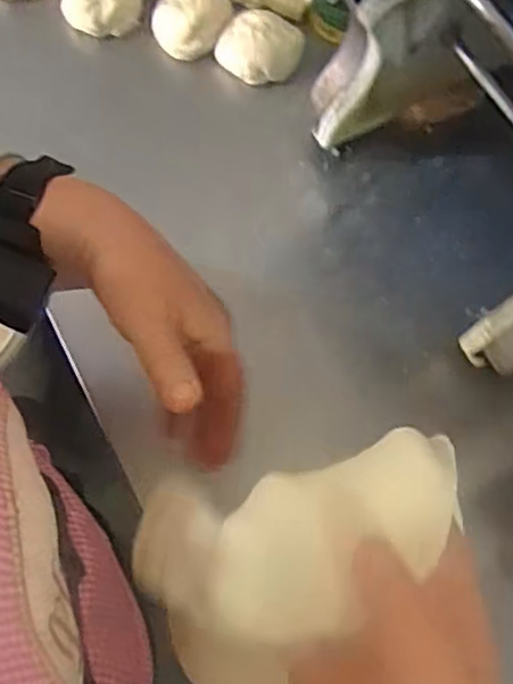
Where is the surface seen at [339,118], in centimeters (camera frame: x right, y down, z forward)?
(6.7, -18.2, 60.7)

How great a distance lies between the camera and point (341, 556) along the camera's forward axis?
0.887ft

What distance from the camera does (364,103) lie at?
0.612m

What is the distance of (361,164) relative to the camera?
0.671 metres

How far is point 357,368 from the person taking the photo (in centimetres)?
61.2

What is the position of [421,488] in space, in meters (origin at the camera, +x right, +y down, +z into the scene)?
(0.061, 0.054, 0.284)

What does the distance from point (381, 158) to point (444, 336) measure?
0.178 metres

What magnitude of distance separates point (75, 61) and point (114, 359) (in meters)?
0.326

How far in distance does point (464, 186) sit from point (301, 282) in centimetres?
16.8

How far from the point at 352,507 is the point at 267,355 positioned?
35.2cm

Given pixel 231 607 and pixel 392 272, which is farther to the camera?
pixel 392 272

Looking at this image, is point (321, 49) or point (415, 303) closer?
point (415, 303)

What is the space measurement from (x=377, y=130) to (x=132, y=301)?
39.5 cm

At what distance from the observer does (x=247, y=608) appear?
0.267m

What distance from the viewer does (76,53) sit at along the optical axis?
709mm

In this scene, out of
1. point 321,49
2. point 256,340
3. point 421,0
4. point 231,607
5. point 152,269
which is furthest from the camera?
point 321,49

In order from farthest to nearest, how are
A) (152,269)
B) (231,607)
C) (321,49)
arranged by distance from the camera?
(321,49) → (152,269) → (231,607)

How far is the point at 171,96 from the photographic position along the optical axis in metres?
0.702

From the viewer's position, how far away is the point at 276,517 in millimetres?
271

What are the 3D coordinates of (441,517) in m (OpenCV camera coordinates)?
(0.066, 0.063, 0.274)

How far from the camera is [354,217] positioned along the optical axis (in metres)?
0.650

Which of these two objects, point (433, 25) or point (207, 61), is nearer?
point (433, 25)
